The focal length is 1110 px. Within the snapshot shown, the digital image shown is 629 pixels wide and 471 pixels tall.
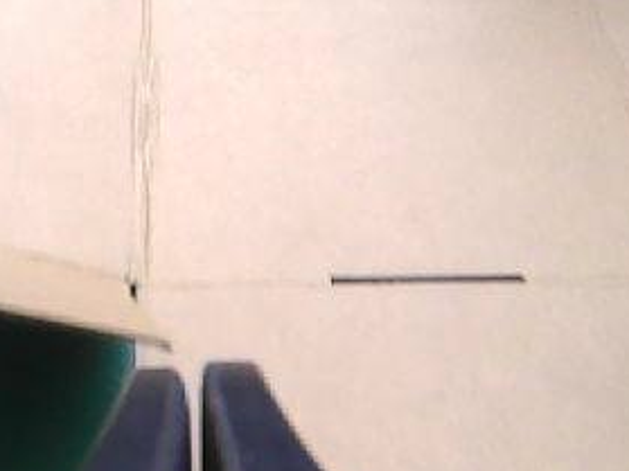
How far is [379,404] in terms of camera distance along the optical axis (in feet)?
0.99

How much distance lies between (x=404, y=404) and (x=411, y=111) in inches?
4.45

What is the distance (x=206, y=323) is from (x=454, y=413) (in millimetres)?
69

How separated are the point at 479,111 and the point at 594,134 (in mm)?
38

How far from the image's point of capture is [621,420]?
1.045ft

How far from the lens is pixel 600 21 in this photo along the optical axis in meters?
0.42

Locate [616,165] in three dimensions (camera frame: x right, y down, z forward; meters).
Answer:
(0.097, -0.023, 0.378)

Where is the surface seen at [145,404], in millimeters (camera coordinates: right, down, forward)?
(-16, 16, 105)

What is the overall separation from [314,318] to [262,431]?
211 millimetres

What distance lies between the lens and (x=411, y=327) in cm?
31.9

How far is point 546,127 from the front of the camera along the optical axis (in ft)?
1.26

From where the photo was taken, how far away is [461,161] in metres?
0.37

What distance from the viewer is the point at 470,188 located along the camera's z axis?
0.36 m

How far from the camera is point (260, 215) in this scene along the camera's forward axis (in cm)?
33.3

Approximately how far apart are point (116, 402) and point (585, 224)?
0.15m

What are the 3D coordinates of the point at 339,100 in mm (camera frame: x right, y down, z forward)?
(8, -45, 373)

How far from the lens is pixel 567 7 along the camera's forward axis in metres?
0.42
